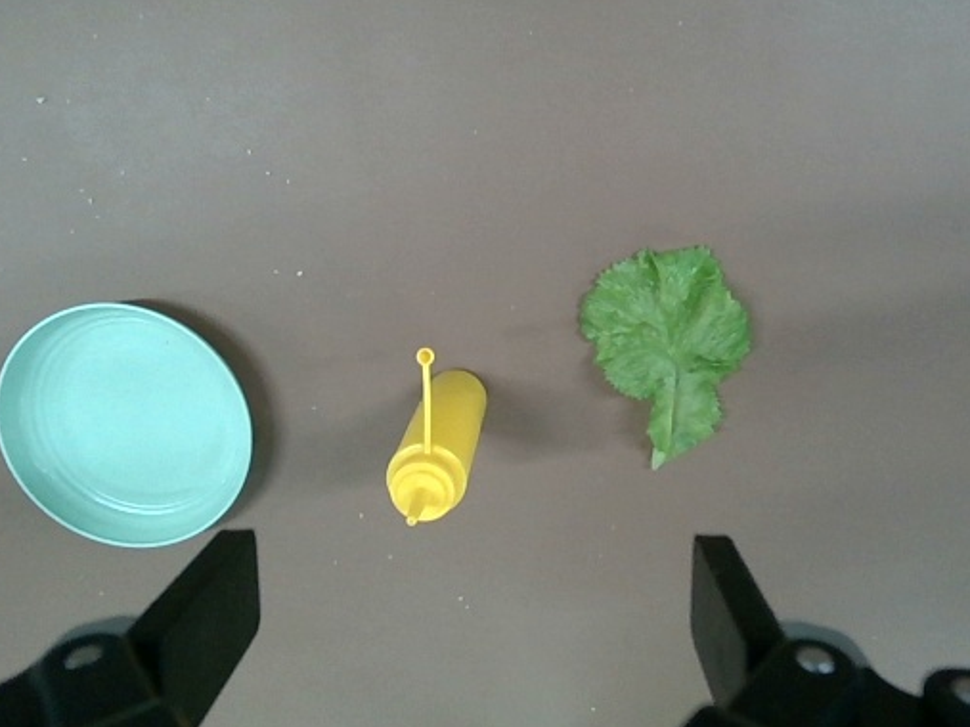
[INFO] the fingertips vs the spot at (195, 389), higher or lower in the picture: lower
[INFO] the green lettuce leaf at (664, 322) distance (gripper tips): 39.7 centimetres
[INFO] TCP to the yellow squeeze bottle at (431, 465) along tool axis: 12.2 centimetres
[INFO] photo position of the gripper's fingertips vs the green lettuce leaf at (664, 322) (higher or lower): lower
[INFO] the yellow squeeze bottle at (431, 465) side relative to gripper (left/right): left
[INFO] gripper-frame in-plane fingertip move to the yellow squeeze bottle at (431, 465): left 2.7 centimetres, down 2.6 centimetres
